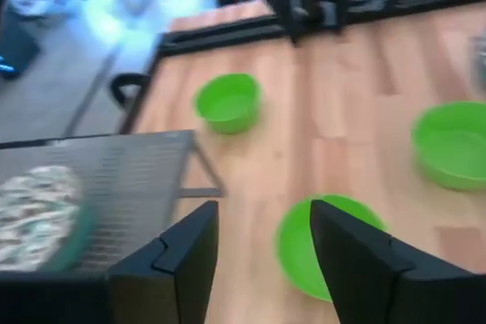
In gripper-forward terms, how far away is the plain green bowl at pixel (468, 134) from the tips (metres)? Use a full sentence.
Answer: The fingertips would draw level with the plain green bowl at pixel (468, 134) after a forward move of 0.284 metres.
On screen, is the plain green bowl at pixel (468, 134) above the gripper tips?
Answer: Yes.
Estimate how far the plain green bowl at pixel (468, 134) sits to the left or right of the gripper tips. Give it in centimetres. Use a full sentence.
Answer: To line the gripper up with the plain green bowl at pixel (468, 134), it needs to move 29.7 centimetres right.
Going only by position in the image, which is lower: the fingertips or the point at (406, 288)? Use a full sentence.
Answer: The point at (406, 288) is lower in the image.
